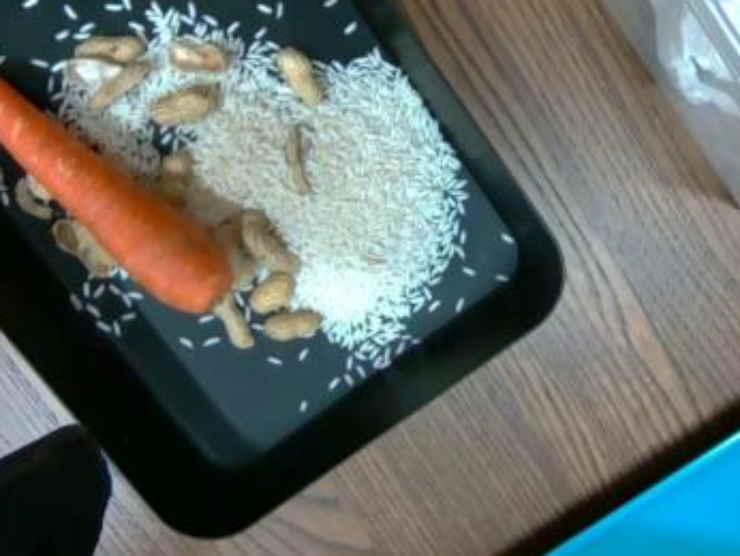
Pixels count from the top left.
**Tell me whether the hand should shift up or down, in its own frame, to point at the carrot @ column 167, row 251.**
Down.

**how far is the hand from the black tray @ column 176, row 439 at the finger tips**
~24.4 cm.

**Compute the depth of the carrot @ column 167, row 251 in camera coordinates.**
~26.2 cm.

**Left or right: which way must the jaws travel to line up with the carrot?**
Left.

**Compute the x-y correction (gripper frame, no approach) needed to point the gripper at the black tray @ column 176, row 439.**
Left by 11.5 cm and down by 14.7 cm.

